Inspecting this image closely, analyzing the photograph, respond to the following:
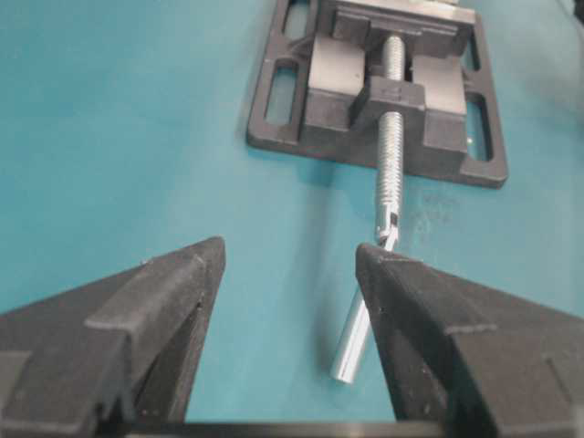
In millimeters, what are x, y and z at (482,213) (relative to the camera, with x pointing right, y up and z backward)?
(116, 1, -336)

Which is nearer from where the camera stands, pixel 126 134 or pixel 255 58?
pixel 126 134

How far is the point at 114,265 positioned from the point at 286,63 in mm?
189

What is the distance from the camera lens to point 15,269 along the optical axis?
0.278 metres

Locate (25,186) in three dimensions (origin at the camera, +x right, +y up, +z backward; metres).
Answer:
(-0.136, 0.015, -0.308)

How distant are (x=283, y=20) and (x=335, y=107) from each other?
11.2 centimetres

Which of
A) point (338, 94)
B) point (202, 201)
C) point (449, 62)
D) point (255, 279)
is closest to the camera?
point (255, 279)

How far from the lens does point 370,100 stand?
31.1 cm

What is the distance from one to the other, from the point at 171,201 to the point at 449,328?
245 mm

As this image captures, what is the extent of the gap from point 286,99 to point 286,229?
104mm

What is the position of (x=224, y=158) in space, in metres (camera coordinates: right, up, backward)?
(-0.033, 0.033, -0.337)

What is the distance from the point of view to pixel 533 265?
31.8cm

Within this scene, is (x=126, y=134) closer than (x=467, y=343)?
No

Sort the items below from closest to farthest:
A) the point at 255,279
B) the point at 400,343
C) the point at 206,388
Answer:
the point at 400,343 → the point at 206,388 → the point at 255,279

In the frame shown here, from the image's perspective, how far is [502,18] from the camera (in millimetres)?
464

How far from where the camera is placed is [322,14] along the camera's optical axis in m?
0.371

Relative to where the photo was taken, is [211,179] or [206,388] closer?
[206,388]

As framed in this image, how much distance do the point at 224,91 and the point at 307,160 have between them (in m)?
0.075

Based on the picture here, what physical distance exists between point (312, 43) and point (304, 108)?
0.074m

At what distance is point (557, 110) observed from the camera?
40.2 cm

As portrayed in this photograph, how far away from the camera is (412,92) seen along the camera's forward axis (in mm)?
317

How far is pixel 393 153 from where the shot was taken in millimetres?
297

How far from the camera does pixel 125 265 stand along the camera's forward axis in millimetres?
287
